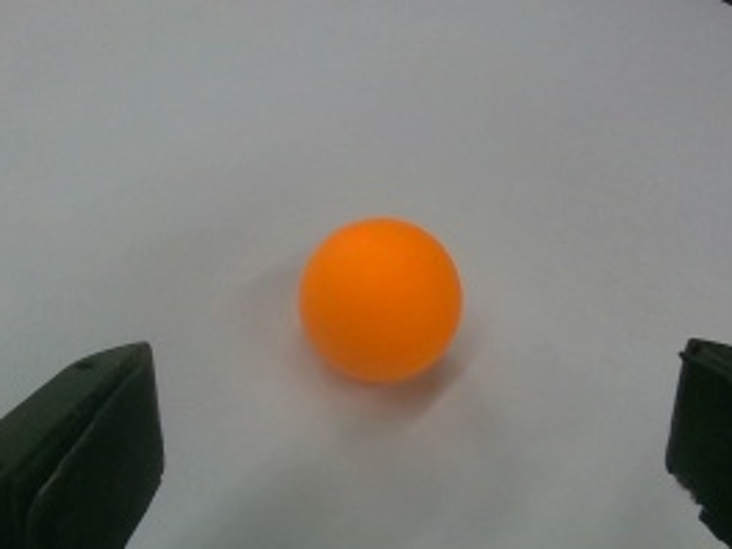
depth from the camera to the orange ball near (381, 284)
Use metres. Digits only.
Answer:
0.130
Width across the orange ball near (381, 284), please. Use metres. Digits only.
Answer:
0.036
